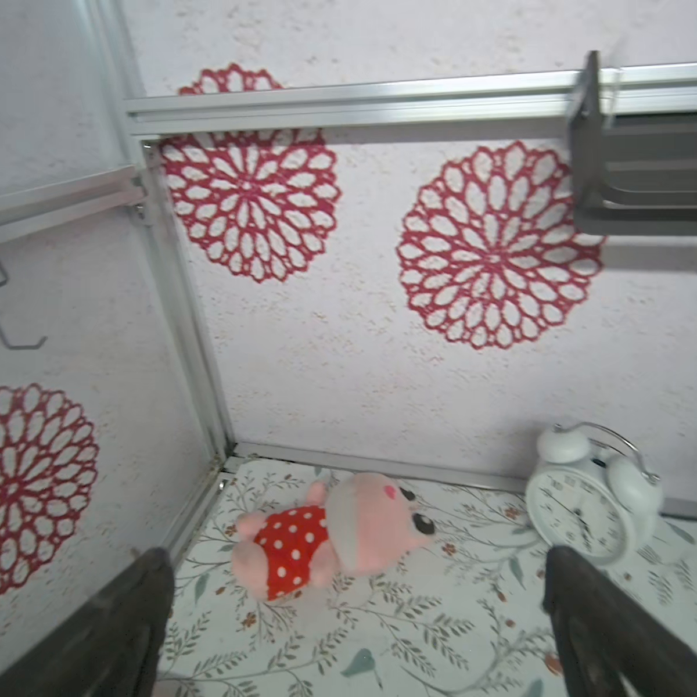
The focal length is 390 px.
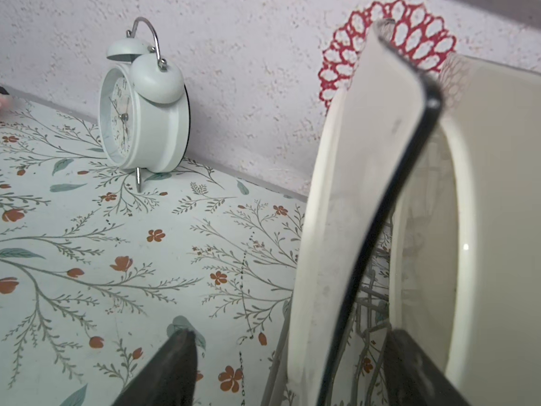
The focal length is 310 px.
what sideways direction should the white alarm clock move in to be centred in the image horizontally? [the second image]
right
